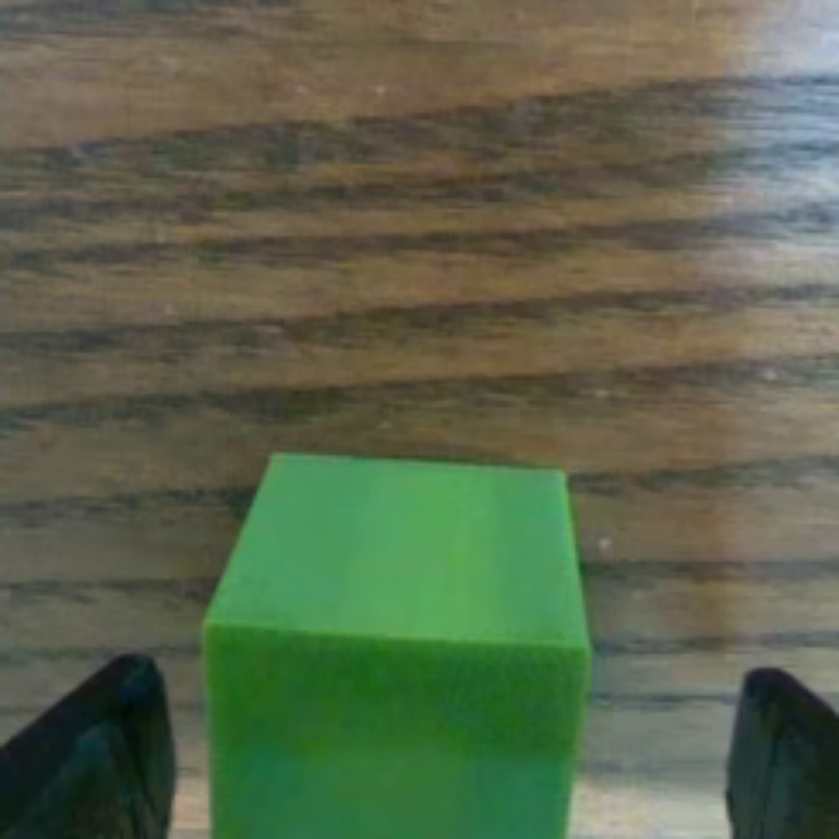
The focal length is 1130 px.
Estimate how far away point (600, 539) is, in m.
0.10
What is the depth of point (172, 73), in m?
0.09
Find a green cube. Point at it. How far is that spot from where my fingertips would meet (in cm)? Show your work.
Where the fingertips would meet: at (447, 726), depth ~ 9.9 cm
Green cube: at (398, 648), depth ~ 7.6 cm
Ahead = object depth - fingertip depth = 7.6 - 9.9 = -2.3 cm
Right of the fingertips ~ -0.3 cm
Down from the fingertips ~ -1.3 cm
Total distance = sqrt(ahead**2 + right**2 + down**2) = sqrt((-2.3)**2 + (-0.3)**2 + (-1.3)**2) = 2.7 cm
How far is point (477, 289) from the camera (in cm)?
9.2
